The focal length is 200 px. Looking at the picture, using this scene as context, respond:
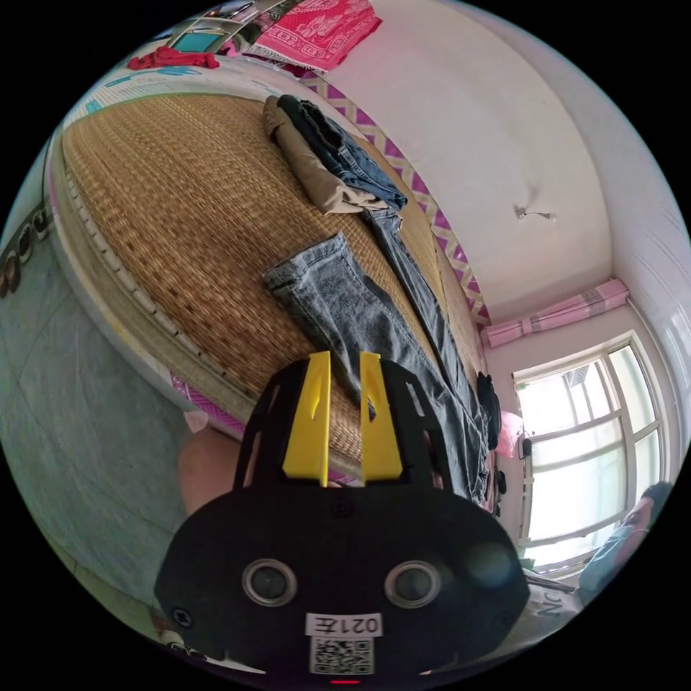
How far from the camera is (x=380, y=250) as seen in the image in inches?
16.63

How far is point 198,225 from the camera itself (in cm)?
13.4

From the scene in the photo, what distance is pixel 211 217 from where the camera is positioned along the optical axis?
147mm

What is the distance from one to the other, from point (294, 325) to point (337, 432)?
113 millimetres

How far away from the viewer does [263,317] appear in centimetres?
16.7

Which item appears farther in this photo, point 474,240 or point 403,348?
point 474,240

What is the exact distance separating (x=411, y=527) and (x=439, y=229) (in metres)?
2.374

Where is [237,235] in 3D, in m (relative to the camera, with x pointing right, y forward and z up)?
(-0.109, 0.167, 0.115)

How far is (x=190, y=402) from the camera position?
5.23 inches

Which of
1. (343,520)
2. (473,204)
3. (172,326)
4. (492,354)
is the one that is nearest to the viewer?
(343,520)

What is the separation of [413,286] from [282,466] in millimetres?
513

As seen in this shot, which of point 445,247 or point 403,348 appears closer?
point 403,348

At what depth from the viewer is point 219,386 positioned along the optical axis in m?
0.134

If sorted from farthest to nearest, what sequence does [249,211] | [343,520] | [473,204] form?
[473,204] → [249,211] → [343,520]

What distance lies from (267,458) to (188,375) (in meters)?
0.110

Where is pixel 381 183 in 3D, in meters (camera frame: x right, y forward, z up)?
(0.087, 0.404, 0.420)

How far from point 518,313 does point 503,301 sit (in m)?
0.311

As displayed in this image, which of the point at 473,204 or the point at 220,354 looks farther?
the point at 473,204

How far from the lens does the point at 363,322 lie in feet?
0.919

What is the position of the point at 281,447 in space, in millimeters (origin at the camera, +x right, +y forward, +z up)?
(-24, 68, -35)

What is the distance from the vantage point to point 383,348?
0.972 feet

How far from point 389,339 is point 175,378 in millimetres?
272

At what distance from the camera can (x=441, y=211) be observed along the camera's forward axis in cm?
164.6
